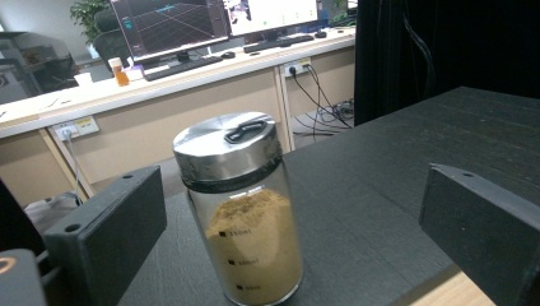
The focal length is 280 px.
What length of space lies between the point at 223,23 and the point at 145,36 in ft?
1.790

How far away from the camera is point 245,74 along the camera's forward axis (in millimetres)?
1576

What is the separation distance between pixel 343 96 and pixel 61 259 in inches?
79.16

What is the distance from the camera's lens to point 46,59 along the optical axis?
413.2cm

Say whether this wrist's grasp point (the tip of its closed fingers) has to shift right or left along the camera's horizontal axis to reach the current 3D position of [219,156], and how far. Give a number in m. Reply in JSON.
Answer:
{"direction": "left", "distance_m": 0.034}

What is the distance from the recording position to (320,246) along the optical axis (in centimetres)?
20.2

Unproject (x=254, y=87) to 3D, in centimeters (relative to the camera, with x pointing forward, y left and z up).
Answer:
(163.4, 8.6, 38.7)

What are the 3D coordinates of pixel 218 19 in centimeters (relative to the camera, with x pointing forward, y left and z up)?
(197.8, 36.1, 95.7)

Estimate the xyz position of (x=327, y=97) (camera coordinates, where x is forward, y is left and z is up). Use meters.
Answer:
(1.938, -0.417, 0.388)

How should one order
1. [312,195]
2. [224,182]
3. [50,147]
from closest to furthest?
[224,182]
[312,195]
[50,147]

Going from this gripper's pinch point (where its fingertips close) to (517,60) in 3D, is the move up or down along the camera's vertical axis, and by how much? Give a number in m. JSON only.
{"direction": "up", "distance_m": 0.341}

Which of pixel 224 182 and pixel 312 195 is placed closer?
pixel 224 182

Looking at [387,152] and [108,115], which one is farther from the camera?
[108,115]

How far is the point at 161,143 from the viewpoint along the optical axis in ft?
4.963

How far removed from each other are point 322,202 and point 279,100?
1.530m

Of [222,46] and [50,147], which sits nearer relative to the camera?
[50,147]

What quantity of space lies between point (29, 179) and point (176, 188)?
799 mm

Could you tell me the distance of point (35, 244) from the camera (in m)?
1.106

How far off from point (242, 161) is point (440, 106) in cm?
36.4

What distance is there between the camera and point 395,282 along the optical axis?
0.166m

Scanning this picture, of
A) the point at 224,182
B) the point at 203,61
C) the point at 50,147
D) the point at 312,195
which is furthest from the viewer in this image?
the point at 203,61

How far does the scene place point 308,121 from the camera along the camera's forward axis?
2379 millimetres

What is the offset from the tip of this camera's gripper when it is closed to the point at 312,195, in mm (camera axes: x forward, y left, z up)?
(146, -30, -33)

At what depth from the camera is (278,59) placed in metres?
1.658

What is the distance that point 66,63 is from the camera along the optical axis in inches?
159.74

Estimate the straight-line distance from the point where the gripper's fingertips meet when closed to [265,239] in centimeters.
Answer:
5.7

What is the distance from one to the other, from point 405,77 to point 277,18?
1085 mm
